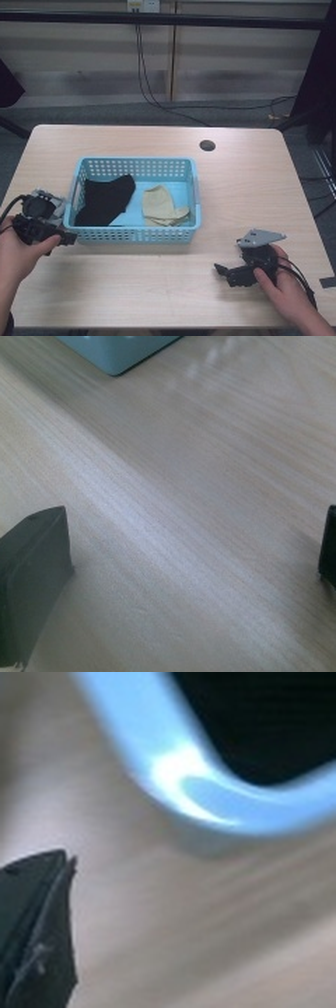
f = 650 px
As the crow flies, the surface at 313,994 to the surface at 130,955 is 5.0 cm.
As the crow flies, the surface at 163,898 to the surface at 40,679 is 6.9 cm.
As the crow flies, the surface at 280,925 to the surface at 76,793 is 6.5 cm.
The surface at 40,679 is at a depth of 18.0 cm.
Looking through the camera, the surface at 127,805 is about 17.6 cm away.
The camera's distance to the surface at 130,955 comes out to 16.9 cm.
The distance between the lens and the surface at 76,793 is 17.5 cm.
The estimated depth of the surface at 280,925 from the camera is 17.4 cm.
